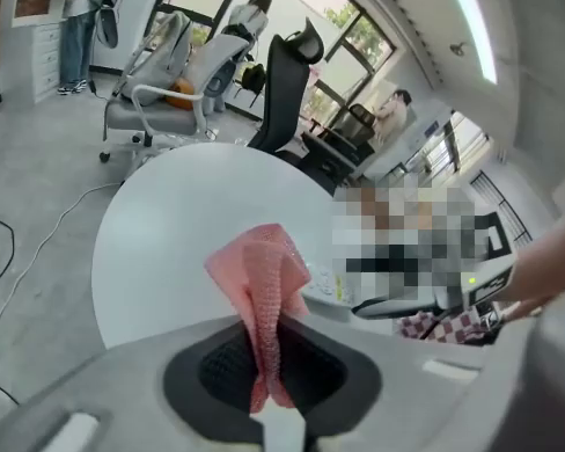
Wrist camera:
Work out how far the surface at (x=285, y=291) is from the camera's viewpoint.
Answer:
10.4 centimetres
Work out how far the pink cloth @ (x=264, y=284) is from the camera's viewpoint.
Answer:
9.9 centimetres
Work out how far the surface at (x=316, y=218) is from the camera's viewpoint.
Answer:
37.3 centimetres
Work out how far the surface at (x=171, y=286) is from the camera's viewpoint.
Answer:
13.3 centimetres
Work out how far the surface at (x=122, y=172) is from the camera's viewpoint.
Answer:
80.7 centimetres
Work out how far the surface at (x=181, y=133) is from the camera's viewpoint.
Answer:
76.4 centimetres
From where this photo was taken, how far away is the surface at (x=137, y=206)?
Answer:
14.9 centimetres
